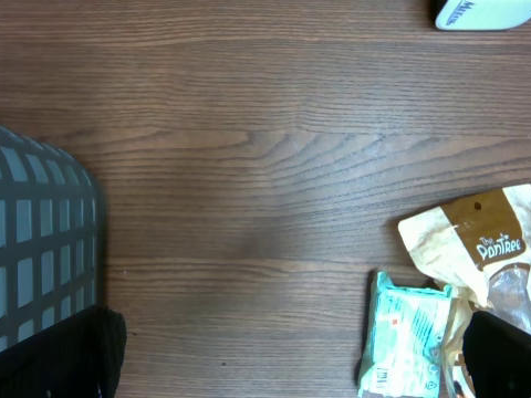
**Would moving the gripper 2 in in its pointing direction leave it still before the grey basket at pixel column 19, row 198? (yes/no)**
Yes.

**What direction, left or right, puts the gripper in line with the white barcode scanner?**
right

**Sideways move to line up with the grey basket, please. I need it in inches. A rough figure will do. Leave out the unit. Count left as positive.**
6

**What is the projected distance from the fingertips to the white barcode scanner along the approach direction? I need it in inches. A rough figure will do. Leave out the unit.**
12

